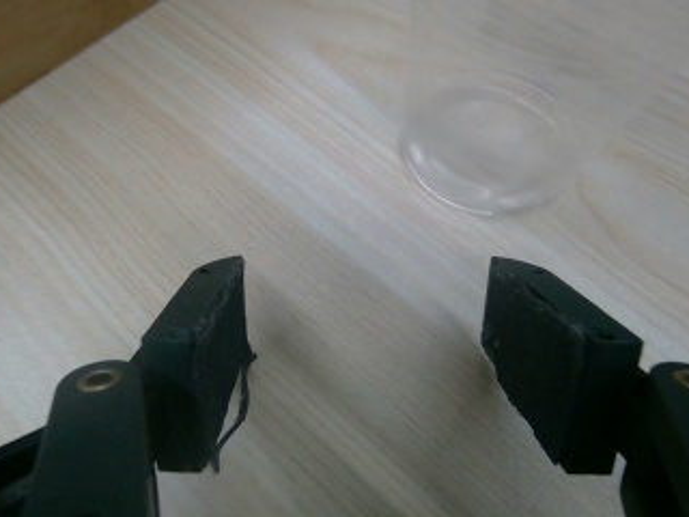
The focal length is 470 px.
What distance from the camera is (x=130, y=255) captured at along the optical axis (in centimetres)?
12.0

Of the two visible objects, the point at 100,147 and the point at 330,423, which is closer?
the point at 330,423

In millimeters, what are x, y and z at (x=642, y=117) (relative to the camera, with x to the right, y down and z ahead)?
(89, -42, 142)

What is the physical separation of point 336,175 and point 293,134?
0.065 ft

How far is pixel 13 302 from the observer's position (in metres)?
0.11

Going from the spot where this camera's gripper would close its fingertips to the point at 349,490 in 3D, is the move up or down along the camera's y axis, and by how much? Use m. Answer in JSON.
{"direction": "down", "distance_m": 0.041}

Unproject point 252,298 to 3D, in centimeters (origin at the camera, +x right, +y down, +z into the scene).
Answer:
(-2.3, 1.0, 11.5)

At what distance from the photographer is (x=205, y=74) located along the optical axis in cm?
15.0

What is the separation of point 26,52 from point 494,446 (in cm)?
17.1

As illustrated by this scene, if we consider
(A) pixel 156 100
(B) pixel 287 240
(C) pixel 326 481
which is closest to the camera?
(C) pixel 326 481

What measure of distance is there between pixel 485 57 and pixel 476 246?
57 mm

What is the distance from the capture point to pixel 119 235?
4.82 inches

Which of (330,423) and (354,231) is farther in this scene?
(354,231)

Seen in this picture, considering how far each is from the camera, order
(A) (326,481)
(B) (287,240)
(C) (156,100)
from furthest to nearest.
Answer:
(C) (156,100) > (B) (287,240) > (A) (326,481)

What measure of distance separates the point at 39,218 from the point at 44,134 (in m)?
0.03

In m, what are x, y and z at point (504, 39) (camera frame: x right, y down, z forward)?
(0.045, -0.062, 0.134)

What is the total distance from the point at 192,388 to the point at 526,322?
53 mm

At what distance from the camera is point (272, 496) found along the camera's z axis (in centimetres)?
9.6

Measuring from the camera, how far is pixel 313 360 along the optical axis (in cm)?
10.9

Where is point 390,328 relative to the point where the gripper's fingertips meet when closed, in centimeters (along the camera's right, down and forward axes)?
(0.7, 1.0, -0.1)

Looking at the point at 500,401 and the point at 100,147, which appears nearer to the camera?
the point at 500,401

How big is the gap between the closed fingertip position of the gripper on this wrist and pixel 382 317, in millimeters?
9

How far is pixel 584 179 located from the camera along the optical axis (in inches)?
5.21

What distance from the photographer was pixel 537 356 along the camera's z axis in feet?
0.25

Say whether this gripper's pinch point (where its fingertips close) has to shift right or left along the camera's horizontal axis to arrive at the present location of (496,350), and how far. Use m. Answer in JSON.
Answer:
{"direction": "right", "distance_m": 0.025}

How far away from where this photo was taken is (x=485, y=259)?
0.12m

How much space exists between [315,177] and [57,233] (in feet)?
0.23
